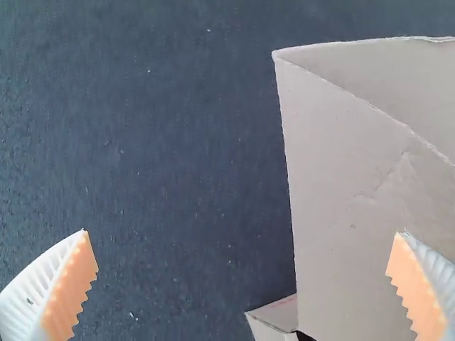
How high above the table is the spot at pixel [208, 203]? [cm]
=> 0.0
